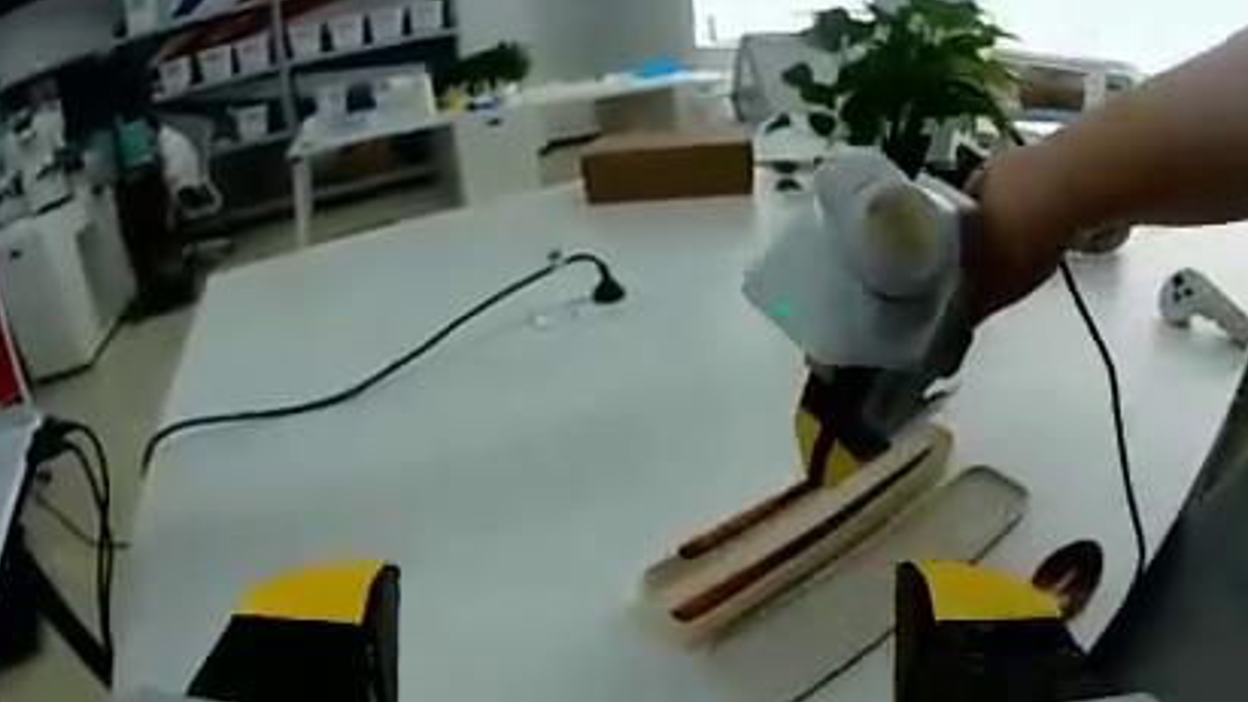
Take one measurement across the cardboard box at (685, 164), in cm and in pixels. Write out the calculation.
Physical size ≈ 29.3 cm
Opposite edges: (584, 171), (751, 160)
Size in the image = √((751 − 584)² + (171 − 160)²) = 167 px
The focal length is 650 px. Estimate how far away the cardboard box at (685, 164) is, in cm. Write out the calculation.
Depth = focal length × physical size / size in the image = 650 × 29.3 / 167 = 114.0 cm
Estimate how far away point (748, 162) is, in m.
1.11
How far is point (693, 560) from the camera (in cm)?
34.9
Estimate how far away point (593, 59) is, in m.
6.03
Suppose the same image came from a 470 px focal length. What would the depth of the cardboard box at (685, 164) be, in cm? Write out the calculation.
Depth = focal length × physical size / size in the image = 470 × 29.3 / 167 = 82.5 cm
